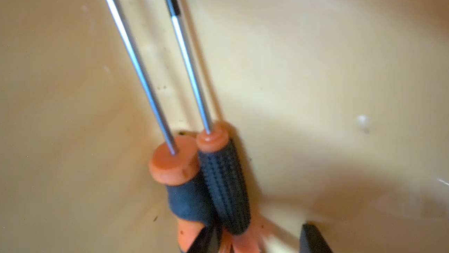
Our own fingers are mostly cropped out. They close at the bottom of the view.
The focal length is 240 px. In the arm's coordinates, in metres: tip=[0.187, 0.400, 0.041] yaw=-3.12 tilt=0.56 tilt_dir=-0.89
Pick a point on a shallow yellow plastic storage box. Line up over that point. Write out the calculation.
Shallow yellow plastic storage box: pixel (400, 47)
Where the gripper would land: (267, 230)
Offset right in the image ≈ 0.044 m
Offset up in the image ≈ 0.066 m
Image right, in the arm's axes = (cos(yaw), sin(yaw)) = (cos(-3.12), sin(-3.12)) = (-1.000, -0.022)
Image up, in the arm's axes = (-sin(yaw), cos(yaw)) = (0.022, -1.000)
Move = offset right × image right + offset up × image up = 0.044 × (-1.000, -0.022) + 0.066 × (0.022, -1.000) = (-0.043, -0.067) m
Goal = tip + move = (0.187, 0.400) + (-0.043, -0.067) = (0.144, 0.333) m
Length of the move = √((-0.043)² + (-0.067)²) = 0.080 m
Lined up before the move (within 0.02 m)? 0.080 ≥ 0.02, so no
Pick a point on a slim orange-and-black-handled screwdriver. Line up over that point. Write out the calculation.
Slim orange-and-black-handled screwdriver: pixel (224, 185)
Where the gripper would land: (267, 230)
Offset right in the image ≈ -0.011 m
Offset up in the image ≈ 0.023 m
Image right, in the arm's axes = (cos(yaw), sin(yaw)) = (cos(-3.12), sin(-3.12)) = (-1.000, -0.022)
Image up, in the arm's axes = (-sin(yaw), cos(yaw)) = (0.022, -1.000)
Move = offset right × image right + offset up × image up = -0.011 × (-1.000, -0.022) + 0.023 × (0.022, -1.000) = (0.012, -0.023) m
Goal = tip + move = (0.187, 0.400) + (0.012, -0.023) = (0.199, 0.377) m
Length of the move = √(0.012² + (-0.023)²) = 0.026 m
Lined up before the move (within 0.02 m)? 0.026 ≥ 0.02, so no
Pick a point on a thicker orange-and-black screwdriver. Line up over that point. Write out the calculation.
Thicker orange-and-black screwdriver: pixel (179, 169)
Where the gripper would land: (267, 230)
Offset right in the image ≈ -0.026 m
Offset up in the image ≈ 0.030 m
Image right, in the arm's axes = (cos(yaw), sin(yaw)) = (cos(-3.12), sin(-3.12)) = (-1.000, -0.022)
Image up, in the arm's axes = (-sin(yaw), cos(yaw)) = (0.022, -1.000)
Move = offset right × image right + offset up × image up = -0.026 × (-1.000, -0.022) + 0.030 × (0.022, -1.000) = (0.027, -0.029) m
Goal = tip + move = (0.187, 0.400) + (0.027, -0.029) = (0.214, 0.371) m
Length of the move = √(0.027² + (-0.029)²) = 0.040 m
Lined up before the move (within 0.02 m)? 0.040 ≥ 0.02, so no
